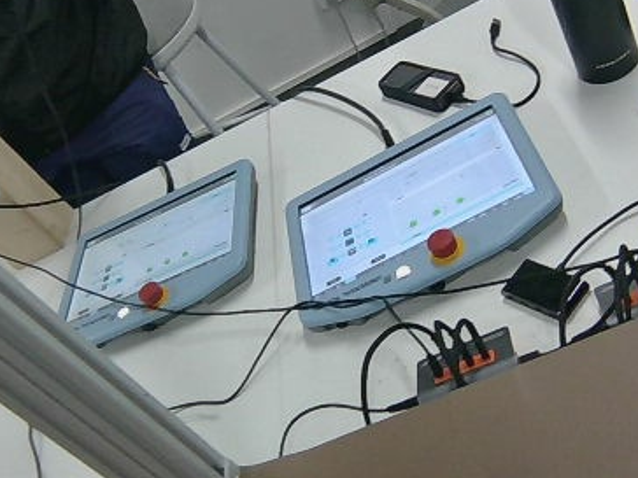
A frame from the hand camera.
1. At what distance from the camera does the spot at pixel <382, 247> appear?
0.860m
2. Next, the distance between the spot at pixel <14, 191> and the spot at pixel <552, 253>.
0.820m
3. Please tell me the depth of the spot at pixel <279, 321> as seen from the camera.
0.911m
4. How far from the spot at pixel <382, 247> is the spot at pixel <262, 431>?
0.226m
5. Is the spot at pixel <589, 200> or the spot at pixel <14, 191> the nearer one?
the spot at pixel <589, 200>
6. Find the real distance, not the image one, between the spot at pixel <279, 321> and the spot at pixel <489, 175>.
0.282m
